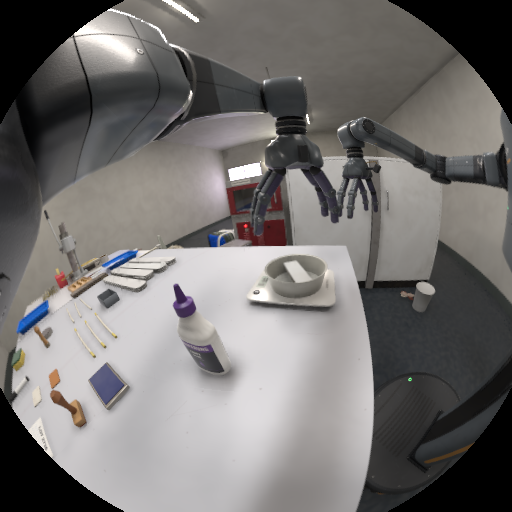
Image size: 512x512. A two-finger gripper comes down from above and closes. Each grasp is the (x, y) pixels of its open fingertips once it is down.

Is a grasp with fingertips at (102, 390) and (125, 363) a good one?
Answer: No

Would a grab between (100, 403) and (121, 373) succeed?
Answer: Yes

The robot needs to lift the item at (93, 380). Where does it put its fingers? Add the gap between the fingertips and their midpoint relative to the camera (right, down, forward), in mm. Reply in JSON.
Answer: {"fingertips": [[96, 397], [120, 372]], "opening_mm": 90, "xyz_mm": [-299, 260, 186]}

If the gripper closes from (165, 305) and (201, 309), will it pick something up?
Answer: Yes

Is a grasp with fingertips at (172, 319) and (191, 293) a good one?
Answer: Yes

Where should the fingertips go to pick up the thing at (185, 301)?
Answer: [[176, 316], [193, 295]]

